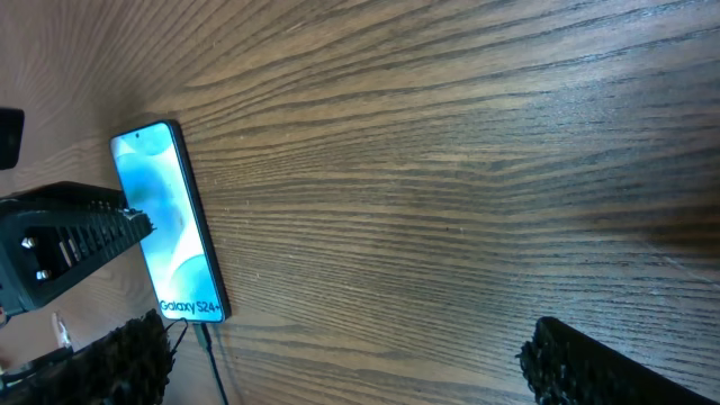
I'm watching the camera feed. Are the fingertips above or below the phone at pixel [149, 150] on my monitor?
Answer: In the picture, the fingertips are below the phone at pixel [149, 150].
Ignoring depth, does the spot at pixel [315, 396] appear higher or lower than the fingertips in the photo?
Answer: The spot at pixel [315, 396] is lower in the photo.
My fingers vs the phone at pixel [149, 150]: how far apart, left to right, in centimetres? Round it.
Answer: Maybe 16 centimetres left.
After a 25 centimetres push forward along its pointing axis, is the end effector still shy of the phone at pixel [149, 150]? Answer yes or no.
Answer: No.
